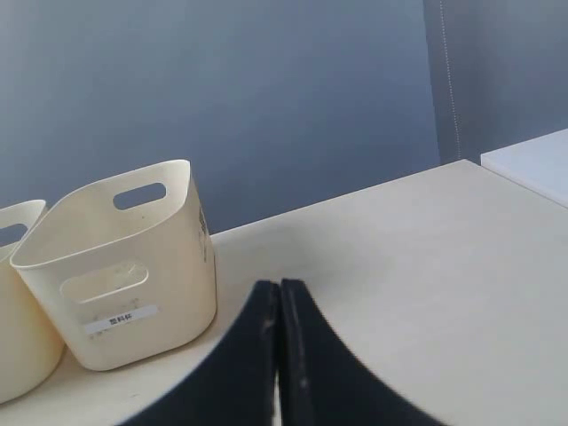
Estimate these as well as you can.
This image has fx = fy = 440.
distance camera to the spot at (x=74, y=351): 45 cm
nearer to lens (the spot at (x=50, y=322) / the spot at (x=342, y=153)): The spot at (x=50, y=322)
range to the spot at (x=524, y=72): 78 cm
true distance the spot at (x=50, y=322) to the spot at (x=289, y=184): 61 cm
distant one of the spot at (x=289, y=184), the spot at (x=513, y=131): The spot at (x=289, y=184)
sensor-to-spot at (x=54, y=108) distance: 88 cm
